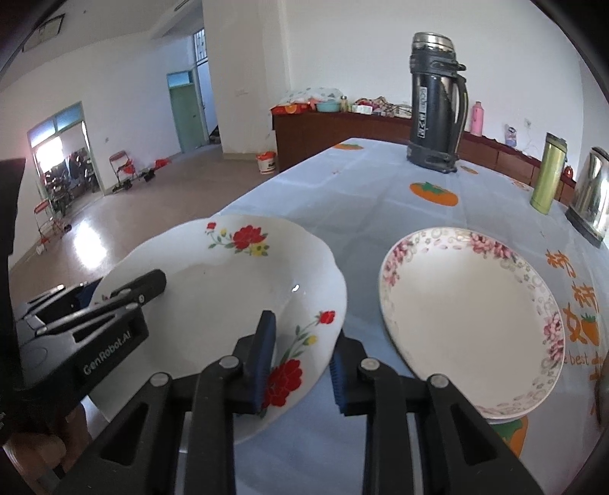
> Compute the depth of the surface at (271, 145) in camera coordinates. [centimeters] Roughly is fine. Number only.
301
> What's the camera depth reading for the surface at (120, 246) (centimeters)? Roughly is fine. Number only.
190
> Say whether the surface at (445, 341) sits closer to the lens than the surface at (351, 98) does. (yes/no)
yes
